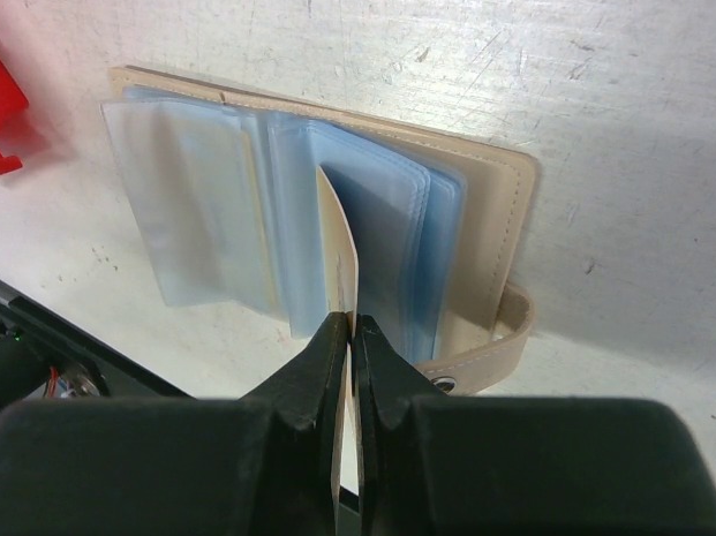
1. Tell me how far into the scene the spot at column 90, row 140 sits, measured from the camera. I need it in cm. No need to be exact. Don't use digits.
twenty-one centimetres
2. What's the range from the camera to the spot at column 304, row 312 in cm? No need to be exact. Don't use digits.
twenty centimetres
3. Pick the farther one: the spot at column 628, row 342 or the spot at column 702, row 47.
the spot at column 628, row 342
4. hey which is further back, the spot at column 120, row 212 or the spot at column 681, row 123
the spot at column 120, row 212
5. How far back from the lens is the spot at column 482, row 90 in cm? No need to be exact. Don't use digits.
eleven centimetres
